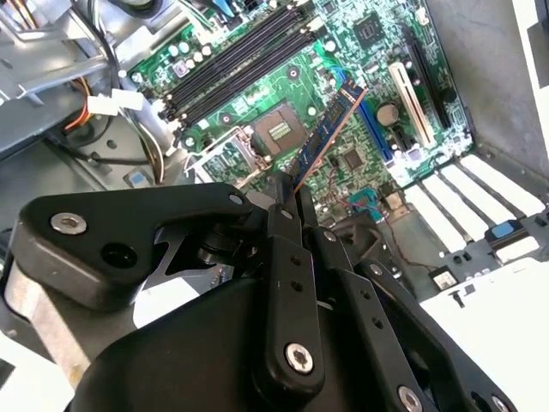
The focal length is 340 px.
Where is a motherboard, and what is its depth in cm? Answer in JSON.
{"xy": [241, 87], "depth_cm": 30.6}
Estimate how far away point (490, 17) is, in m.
0.216
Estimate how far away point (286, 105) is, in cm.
31.8
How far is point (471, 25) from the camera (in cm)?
23.9
